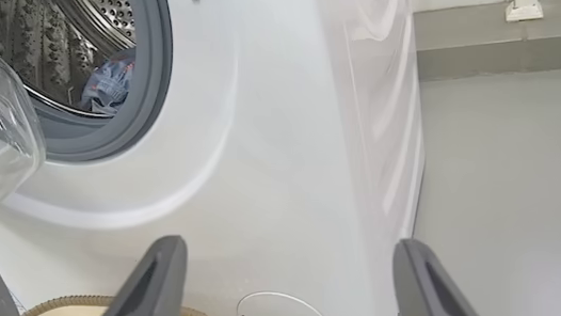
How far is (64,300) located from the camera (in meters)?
0.56

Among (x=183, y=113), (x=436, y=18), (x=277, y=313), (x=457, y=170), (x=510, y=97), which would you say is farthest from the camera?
(x=436, y=18)

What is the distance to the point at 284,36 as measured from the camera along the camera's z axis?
0.36 metres

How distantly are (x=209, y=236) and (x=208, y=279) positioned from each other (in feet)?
0.21

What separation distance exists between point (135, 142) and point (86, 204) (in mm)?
115

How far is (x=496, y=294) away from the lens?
607mm

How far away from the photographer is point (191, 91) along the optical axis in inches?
16.86

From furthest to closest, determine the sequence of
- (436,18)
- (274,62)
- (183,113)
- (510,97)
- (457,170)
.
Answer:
(436,18), (510,97), (457,170), (183,113), (274,62)

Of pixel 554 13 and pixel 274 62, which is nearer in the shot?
pixel 274 62

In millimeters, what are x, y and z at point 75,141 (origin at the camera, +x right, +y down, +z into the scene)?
(-202, -17, 507)

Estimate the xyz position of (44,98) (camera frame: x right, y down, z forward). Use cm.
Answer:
(-25.7, -6.5, 56.0)

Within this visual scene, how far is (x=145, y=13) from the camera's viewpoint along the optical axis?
39.3 centimetres

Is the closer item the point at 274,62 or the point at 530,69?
the point at 274,62

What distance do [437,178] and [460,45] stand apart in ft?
1.13

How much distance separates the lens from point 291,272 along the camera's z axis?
490mm

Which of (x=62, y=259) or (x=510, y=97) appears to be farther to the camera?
(x=510, y=97)

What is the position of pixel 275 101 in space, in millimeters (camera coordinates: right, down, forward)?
(-4, -42, 388)

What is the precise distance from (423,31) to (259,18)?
83.3 centimetres

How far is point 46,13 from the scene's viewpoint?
653 mm

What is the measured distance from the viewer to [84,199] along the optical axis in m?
0.55

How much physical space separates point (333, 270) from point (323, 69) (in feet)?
0.65

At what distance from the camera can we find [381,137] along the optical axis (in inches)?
20.11

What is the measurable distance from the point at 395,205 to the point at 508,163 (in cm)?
31.7
